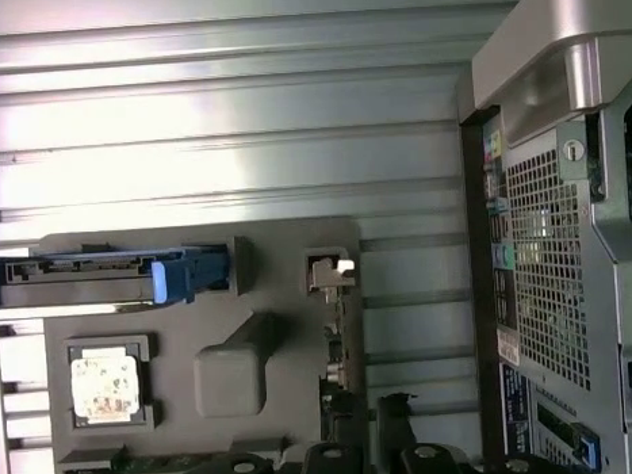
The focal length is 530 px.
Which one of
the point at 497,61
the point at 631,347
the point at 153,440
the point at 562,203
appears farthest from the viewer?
the point at 153,440

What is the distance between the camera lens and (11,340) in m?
0.38

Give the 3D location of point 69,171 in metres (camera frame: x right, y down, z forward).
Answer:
(-0.172, -0.046, 0.380)

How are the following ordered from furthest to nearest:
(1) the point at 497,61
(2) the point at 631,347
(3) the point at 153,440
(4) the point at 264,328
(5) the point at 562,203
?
(3) the point at 153,440, (4) the point at 264,328, (1) the point at 497,61, (5) the point at 562,203, (2) the point at 631,347

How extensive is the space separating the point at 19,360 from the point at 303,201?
0.23 meters

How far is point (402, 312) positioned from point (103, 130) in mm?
244

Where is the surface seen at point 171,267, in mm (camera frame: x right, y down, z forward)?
(-57, 12, 214)

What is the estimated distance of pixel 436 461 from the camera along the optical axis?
0.335 feet

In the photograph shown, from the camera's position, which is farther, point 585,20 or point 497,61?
point 497,61

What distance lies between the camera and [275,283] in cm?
37.1

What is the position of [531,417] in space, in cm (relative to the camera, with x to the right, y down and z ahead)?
(14.7, 12.3, 35.1)

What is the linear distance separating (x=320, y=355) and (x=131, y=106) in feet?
0.71

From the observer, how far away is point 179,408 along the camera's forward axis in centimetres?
36.9

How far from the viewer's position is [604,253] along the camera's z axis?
20.8cm

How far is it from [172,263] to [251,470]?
0.13 meters

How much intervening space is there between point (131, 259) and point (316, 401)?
194 millimetres

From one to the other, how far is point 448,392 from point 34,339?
29.4 centimetres

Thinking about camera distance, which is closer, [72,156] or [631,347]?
[631,347]

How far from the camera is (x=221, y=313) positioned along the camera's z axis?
37.1 centimetres

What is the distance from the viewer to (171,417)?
0.37 meters

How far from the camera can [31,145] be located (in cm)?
38.2

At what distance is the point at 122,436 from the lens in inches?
14.46
